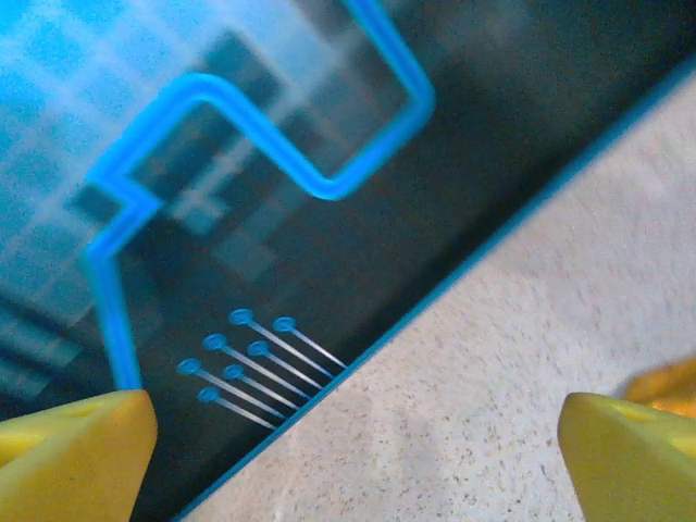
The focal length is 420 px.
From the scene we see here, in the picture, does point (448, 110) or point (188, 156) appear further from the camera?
point (448, 110)

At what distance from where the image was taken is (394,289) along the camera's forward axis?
436 millimetres

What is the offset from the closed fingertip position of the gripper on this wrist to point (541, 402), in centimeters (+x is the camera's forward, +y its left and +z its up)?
(21.1, -13.8, -6.9)

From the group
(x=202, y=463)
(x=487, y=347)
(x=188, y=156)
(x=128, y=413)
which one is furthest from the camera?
(x=202, y=463)

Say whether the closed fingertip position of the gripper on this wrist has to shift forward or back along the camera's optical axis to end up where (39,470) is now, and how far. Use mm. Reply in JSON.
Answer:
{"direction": "back", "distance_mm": 31}

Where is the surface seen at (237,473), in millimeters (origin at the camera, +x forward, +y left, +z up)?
(460, 121, -233)

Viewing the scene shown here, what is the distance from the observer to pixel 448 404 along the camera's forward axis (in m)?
0.350

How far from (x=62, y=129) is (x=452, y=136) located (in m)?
0.299

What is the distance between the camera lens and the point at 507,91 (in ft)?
1.196

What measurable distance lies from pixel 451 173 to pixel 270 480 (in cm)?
35.1

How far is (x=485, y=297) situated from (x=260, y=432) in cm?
29.3

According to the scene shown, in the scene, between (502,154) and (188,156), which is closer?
(188,156)

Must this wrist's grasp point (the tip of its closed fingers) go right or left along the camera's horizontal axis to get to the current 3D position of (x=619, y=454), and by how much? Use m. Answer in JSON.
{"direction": "right", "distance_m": 0.046}

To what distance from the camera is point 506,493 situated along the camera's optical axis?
284mm

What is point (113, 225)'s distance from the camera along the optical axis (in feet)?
1.062

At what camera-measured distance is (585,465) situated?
0.083 metres

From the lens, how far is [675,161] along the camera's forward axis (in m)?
0.342

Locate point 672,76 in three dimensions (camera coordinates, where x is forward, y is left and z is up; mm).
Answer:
(399, -309, 175)

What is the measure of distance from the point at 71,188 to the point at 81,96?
0.066 metres

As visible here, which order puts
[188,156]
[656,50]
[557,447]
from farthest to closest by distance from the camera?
[656,50] > [188,156] > [557,447]

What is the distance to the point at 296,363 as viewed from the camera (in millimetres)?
445

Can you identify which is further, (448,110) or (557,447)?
(448,110)

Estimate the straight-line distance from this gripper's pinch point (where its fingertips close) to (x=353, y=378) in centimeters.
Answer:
35.0

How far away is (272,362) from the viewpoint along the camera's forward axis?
43.5cm

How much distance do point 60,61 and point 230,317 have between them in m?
0.232

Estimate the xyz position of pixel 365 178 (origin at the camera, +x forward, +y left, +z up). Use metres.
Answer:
(0.366, -0.016, 0.070)

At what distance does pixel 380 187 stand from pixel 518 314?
0.526 ft
